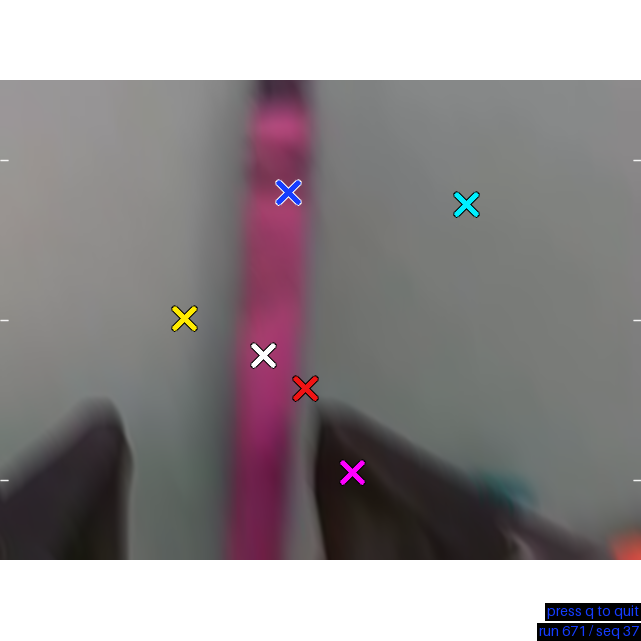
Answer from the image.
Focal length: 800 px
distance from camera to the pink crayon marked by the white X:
11 cm
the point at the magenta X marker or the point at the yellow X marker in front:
The point at the magenta X marker
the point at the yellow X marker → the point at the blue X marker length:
2 cm
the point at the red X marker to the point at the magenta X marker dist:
3 cm
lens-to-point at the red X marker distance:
12 cm
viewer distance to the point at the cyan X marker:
12 cm
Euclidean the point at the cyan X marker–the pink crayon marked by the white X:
4 cm
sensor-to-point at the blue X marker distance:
11 cm
